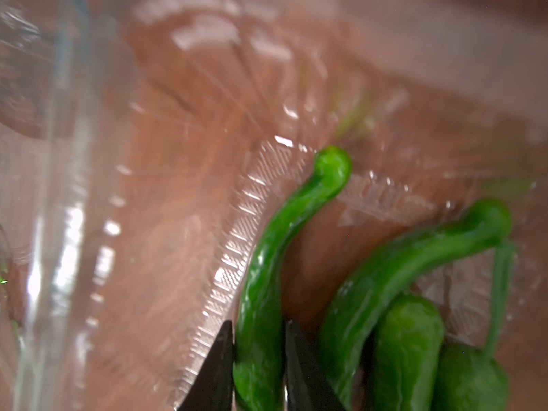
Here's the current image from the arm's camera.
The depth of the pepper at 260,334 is 8.1 cm.
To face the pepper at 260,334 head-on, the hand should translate 0.2 cm to the left and 1.3 cm up.
